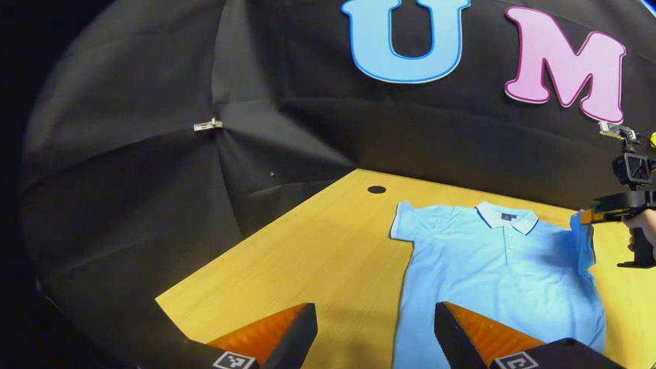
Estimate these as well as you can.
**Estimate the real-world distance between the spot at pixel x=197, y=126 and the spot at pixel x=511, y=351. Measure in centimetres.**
approximately 82.0 centimetres

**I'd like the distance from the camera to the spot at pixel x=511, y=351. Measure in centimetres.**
approximately 5.7 centimetres

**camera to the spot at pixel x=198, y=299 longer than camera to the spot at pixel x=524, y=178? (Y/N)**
N

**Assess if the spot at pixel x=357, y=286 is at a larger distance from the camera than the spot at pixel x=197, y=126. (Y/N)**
N

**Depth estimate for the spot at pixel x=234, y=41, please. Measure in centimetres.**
approximately 64.6 centimetres

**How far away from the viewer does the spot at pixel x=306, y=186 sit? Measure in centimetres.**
approximately 85.2 centimetres

